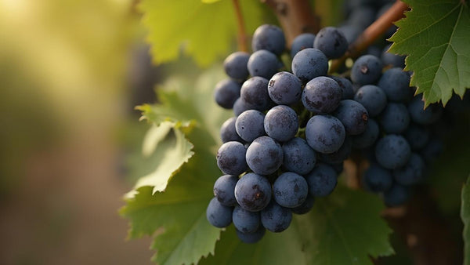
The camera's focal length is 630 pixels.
Query: Determine the physical width of the blue grape @ (x=321, y=95). Answer in centimetres.
Result: 1.5 centimetres
Query: Compute the depth of the blue grape @ (x=321, y=95) in camera coordinates. Answer in centimetres.
Result: 23.2 centimetres
